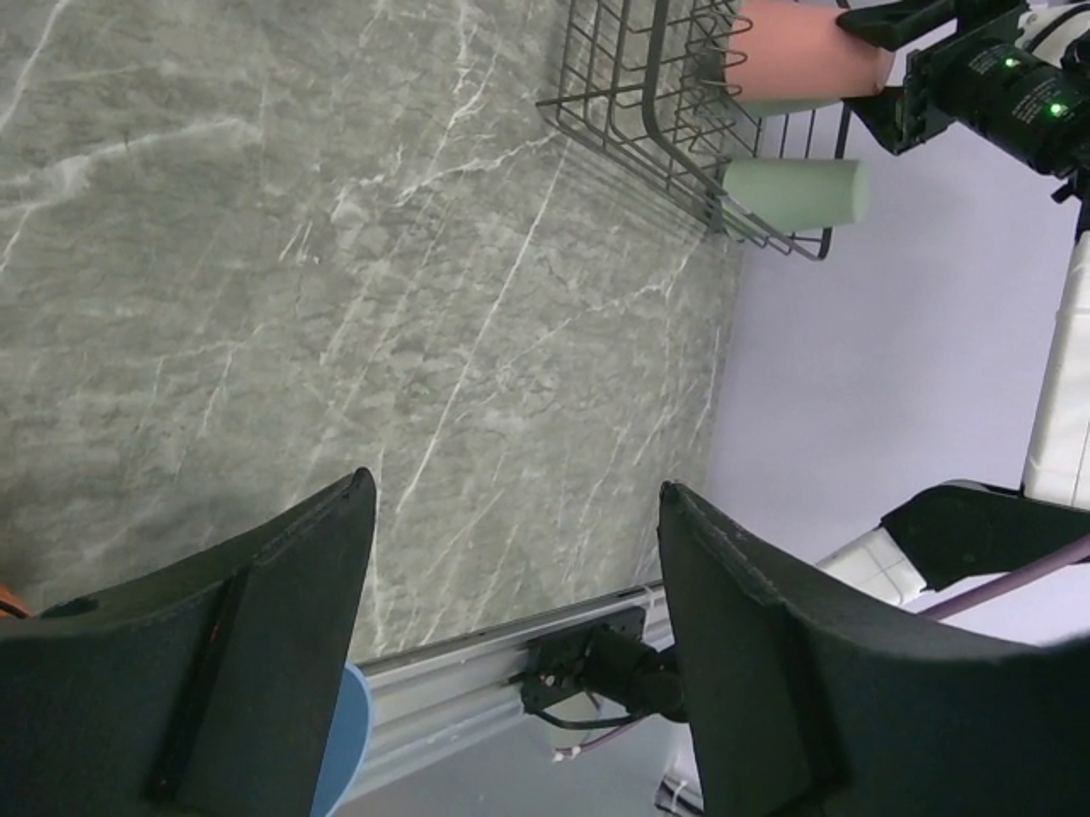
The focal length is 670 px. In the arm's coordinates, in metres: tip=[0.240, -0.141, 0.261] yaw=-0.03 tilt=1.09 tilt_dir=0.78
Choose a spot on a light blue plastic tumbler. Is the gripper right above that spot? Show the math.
Light blue plastic tumbler: at (349, 731)
Where the gripper would land: (92, 386)
Offset right in the picture ≈ 0.047 m
Offset up in the picture ≈ -0.149 m
Picture right, in the arm's axes = (cos(yaw), sin(yaw)) = (cos(-0.03), sin(-0.03)) = (1.000, -0.030)
Picture up, in the arm's axes = (-sin(yaw), cos(yaw)) = (0.030, 1.000)
Move = offset right · picture right + offset up · picture up = 0.047 · (1.000, -0.030) + (-0.149) · (0.030, 1.000) = (0.043, -0.150) m
Target = tip + move = (0.240, -0.141) + (0.043, -0.150) = (0.283, -0.291) m
Distance to move = √(0.043² + (-0.150)²) = 0.156 m
Lined up (within 0.02 m)? 0.156 ≥ 0.02, so no
